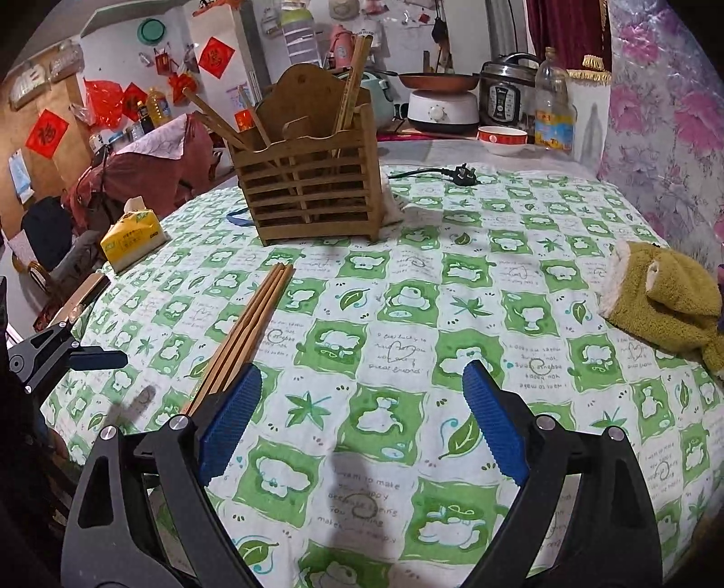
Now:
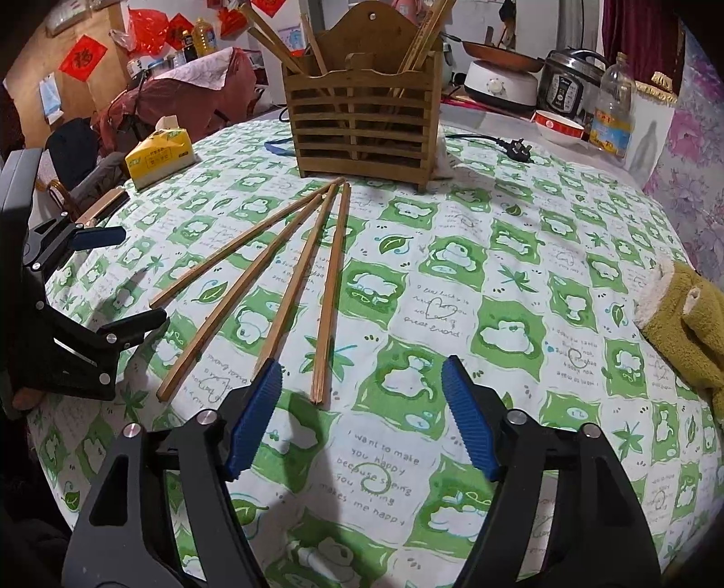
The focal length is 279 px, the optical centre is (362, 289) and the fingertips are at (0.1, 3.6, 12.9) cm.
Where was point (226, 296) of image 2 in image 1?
[213, 368]
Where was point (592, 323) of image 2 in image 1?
[552, 328]
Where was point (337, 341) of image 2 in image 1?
[313, 395]
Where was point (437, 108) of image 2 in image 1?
[374, 158]
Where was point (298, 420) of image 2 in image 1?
[291, 467]
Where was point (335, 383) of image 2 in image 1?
[317, 431]
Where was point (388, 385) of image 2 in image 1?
[363, 425]
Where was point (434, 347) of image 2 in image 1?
[398, 386]
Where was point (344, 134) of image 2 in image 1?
[294, 200]
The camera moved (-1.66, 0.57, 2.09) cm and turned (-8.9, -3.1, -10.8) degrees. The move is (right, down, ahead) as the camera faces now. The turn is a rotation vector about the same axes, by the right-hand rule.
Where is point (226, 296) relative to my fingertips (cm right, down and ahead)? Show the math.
Same point in image 1: (213, 368)
Lens distortion: too large to triangulate
Estimated depth ≈ 16.6 cm
Right of the camera ≈ -8.8 cm
Down from the camera ≈ 0.4 cm
Offset = (right, down, depth) - fingertips = (-8.8, 0.4, 16.6) - (0.1, 3.6, 12.9) = (-8.9, -3.2, 3.7) cm
Between the fingers? no
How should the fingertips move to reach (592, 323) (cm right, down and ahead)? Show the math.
Same point in image 1: (552, 328)
Lens distortion: too large to triangulate
Estimated depth ≈ 13.9 cm
Right of the camera ≈ 15.4 cm
Down from the camera ≈ 2.3 cm
Offset = (right, down, depth) - fingertips = (15.4, 2.3, 13.9) - (0.1, 3.6, 12.9) = (15.3, -1.3, 1.0) cm
Between the fingers? no
